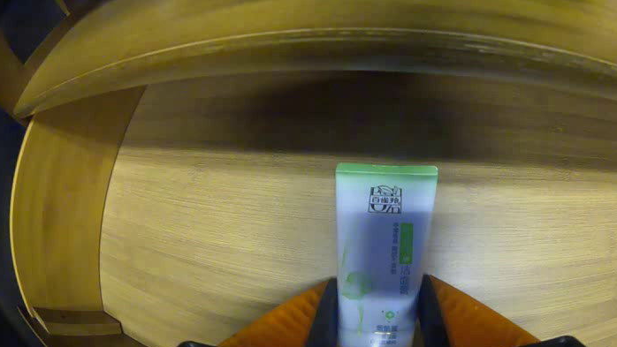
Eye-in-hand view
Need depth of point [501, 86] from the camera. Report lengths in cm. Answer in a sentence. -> Seen from the camera, point [501, 86] lies at a depth of 12.6 cm.
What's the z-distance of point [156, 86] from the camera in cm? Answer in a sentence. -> In camera coordinates, point [156, 86] has a depth of 19.5 cm.
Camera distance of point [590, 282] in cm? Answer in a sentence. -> From the viewpoint of this photo, point [590, 282] is 8.9 cm away.
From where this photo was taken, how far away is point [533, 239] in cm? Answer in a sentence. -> The camera is separated from point [533, 239] by 10.7 cm.
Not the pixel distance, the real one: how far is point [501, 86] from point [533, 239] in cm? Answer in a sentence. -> The estimated distance from point [533, 239] to point [501, 86] is 9.8 cm.
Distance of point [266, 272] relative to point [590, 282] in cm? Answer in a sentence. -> The estimated distance from point [266, 272] to point [590, 282] is 17.9 cm.
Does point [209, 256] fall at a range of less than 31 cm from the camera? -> yes
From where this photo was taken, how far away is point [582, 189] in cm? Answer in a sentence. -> The depth of point [582, 189] is 10.2 cm.
